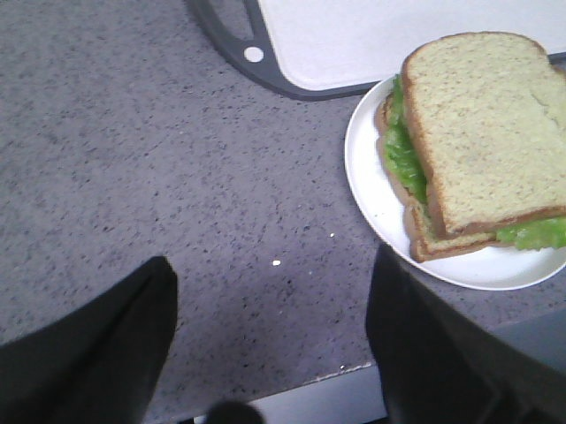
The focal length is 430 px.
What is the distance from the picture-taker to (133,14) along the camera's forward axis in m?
0.370

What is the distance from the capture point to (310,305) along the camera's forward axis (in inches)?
11.38

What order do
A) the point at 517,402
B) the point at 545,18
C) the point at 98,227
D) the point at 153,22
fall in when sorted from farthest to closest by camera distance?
the point at 545,18, the point at 153,22, the point at 98,227, the point at 517,402

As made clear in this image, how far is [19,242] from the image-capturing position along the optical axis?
0.286m

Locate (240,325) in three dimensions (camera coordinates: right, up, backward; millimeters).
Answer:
(-28, -86, -280)

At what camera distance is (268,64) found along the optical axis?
35.5 centimetres

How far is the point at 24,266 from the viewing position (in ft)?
0.920

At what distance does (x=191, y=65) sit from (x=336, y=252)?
7.51 inches

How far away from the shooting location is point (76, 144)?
318 millimetres

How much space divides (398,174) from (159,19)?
0.238 meters

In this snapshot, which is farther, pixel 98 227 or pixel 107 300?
pixel 98 227

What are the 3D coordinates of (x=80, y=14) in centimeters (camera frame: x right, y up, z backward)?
(-16.9, 14.8, -36.4)

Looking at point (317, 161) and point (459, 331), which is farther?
point (317, 161)

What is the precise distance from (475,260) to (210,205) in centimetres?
19.1

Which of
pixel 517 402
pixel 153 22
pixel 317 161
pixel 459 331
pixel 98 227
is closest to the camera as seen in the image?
pixel 517 402

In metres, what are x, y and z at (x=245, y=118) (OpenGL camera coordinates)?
(-0.030, 0.058, -0.341)

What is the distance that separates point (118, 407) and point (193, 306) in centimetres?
19.9

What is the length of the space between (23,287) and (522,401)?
293 millimetres

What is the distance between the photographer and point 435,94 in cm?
29.6

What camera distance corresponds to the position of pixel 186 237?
0.981 feet

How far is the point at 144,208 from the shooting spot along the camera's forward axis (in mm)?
304

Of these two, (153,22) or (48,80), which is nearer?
(48,80)

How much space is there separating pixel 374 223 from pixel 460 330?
0.219 meters
